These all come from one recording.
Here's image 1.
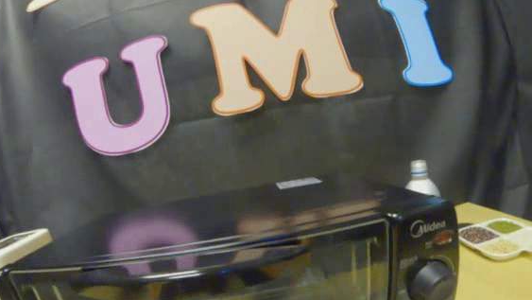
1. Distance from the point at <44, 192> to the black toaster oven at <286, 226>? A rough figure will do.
78 centimetres
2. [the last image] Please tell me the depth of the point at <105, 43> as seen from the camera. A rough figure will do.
68 centimetres
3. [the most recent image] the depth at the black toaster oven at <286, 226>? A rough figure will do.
18 centimetres
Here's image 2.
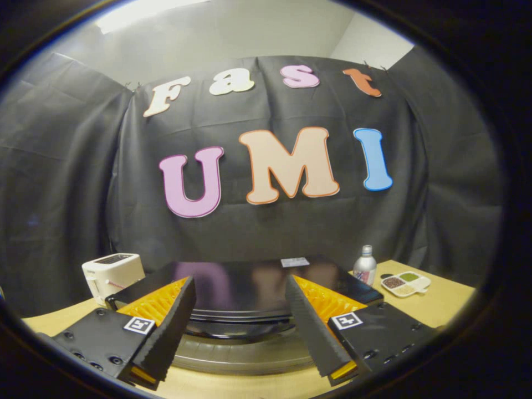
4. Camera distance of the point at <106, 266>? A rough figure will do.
34 centimetres
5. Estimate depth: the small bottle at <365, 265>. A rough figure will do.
38 centimetres
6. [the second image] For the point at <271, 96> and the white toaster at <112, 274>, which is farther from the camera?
The point at <271, 96>
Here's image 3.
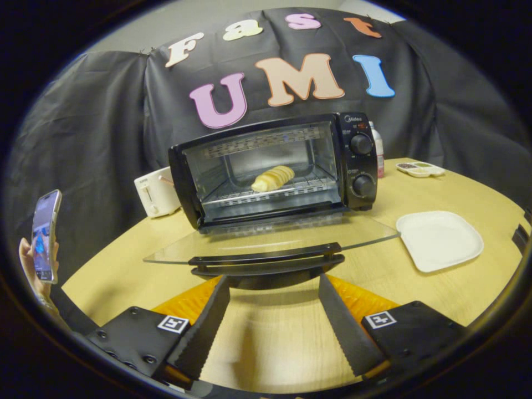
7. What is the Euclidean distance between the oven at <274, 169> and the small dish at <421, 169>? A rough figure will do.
53 centimetres
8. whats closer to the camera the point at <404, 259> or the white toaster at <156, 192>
The point at <404, 259>
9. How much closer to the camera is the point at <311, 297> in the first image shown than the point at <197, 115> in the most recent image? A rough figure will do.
59 centimetres
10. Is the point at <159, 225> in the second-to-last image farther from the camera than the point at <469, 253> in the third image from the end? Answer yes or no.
Yes
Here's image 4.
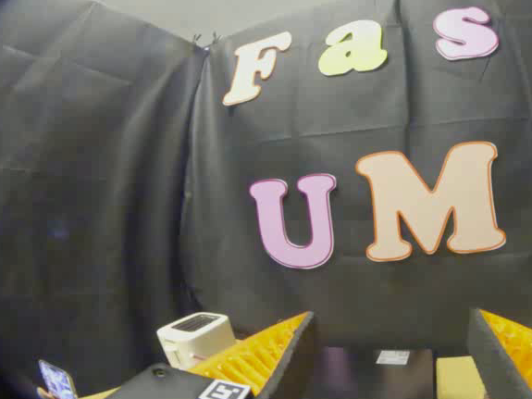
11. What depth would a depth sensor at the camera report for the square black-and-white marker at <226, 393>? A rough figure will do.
7 centimetres
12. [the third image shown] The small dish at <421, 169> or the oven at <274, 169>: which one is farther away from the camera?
The small dish
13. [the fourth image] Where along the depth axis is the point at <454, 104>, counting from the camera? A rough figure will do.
61 centimetres
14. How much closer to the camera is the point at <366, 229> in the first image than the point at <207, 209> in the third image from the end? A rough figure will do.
47 centimetres
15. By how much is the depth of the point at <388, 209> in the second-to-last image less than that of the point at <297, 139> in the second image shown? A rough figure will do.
34 centimetres
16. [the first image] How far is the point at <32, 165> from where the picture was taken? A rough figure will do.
67 centimetres
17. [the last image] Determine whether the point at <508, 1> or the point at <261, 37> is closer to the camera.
The point at <508, 1>
